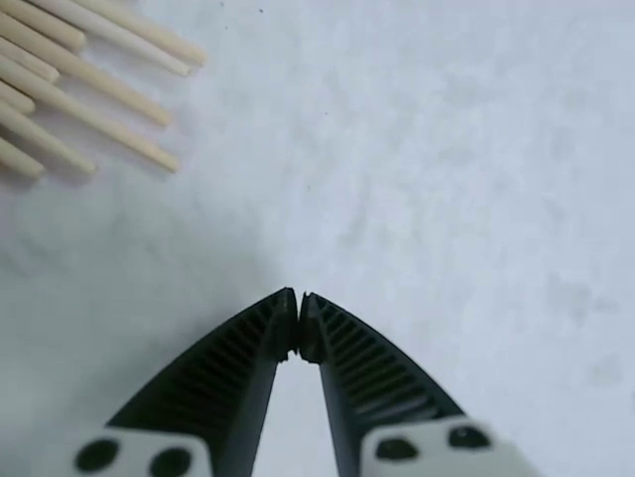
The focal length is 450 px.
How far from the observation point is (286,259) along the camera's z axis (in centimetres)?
14.3

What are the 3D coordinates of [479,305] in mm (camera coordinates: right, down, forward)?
(54, 23, 157)

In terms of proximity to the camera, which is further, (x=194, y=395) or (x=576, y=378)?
(x=576, y=378)

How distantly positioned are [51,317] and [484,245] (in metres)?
0.14

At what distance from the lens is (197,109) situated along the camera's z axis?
0.14 metres

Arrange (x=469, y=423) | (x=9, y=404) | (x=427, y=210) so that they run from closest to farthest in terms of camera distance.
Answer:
1. (x=469, y=423)
2. (x=9, y=404)
3. (x=427, y=210)

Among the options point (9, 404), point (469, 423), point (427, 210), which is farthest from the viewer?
point (427, 210)

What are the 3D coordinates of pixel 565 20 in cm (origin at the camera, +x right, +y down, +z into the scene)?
(9.3, -8.6, 17.6)

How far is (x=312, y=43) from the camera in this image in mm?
151

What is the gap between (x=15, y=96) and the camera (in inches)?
4.97

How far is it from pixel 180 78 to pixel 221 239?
0.05 meters

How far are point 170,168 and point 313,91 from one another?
0.05 meters

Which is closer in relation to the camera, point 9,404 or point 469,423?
point 469,423

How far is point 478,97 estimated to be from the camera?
0.16 m

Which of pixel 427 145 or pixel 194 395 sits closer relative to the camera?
pixel 194 395

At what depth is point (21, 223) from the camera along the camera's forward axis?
0.13 meters

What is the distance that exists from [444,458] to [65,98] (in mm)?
132

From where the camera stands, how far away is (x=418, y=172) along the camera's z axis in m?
0.16

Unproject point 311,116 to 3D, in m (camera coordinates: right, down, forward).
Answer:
(-0.005, -0.041, 0.149)

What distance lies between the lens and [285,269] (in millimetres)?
143

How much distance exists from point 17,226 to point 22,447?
0.06 meters

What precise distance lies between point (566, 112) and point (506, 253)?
0.06 meters

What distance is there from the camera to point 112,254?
13.2cm
